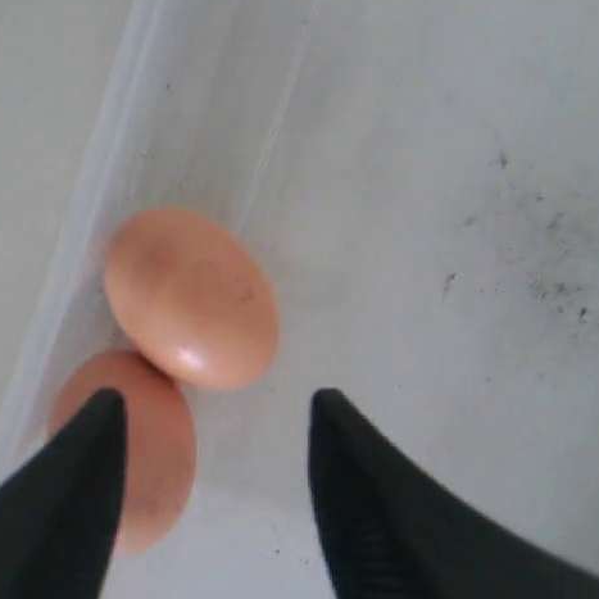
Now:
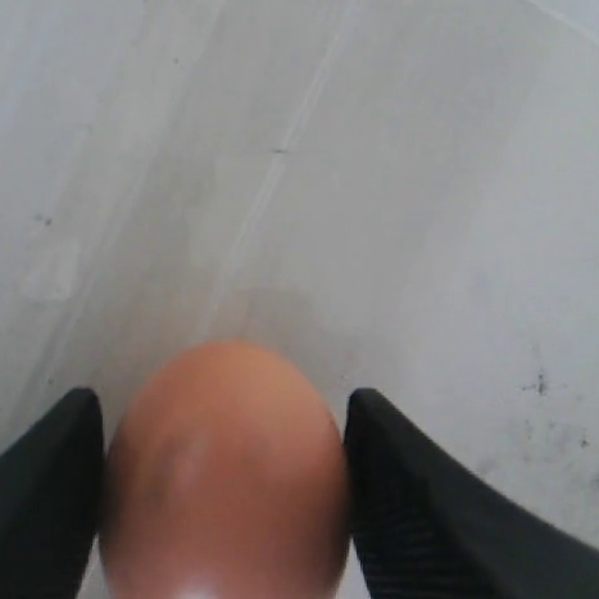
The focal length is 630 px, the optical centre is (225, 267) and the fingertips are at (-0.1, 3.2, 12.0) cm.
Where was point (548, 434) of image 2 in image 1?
[511, 194]
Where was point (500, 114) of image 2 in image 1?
out of view
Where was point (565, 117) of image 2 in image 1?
out of view
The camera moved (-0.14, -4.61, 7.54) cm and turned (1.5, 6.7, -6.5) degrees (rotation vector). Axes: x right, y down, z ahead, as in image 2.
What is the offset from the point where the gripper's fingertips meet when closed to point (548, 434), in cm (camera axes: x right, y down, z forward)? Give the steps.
In image 1: (511, 194)
Lens distortion: small
With the camera's turn undone = (511, 194) rotated by (-1.5, -6.7, 6.5) degrees = (431, 241)
Parallax in y = 241 - 434 = -193 px
Pixels from centre = 241 - 267 = -26 px
Depth = (focal length * move down - pixels from centre * move ahead) / parallax = (630 * (-4.61) - (-26) * 7.54) / (-193) = (-2904.3 - (-196.04)) / (-193) = -2708.26 / (-193) = 14.0 cm
Right of the camera = (x - centre x) * depth / focal length = (548 - 225) * 14.0 / 630 = 7.2 cm
Down from the camera = (y - centre y) * depth / focal length = (434 - 267) * 14.0 / 630 = 3.7 cm
Offset = (right, down, depth) - fingertips = (7.2, 3.7, 14.0) - (-0.1, 3.2, 12.0) = (7.3, 0.5, 2.0) cm
Would the fingertips close on that exact spot? no
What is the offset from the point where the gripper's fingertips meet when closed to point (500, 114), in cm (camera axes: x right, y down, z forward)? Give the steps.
In image 1: out of view, so can't triangulate
Depth by eye ~ 13.4 cm
Right of the camera = (x - centre x) * depth / focal length = (500 - 225) * 13.4 / 630 = 5.8 cm
Down from the camera = (y - centre y) * depth / focal length = (114 - 267) * 13.4 / 630 = -3.3 cm
Offset = (right, down, depth) - fingertips = (5.8, -3.3, 13.4) - (-0.1, 3.2, 12.0) = (5.9, -6.5, 1.4) cm
Would the fingertips close on that exact spot? no
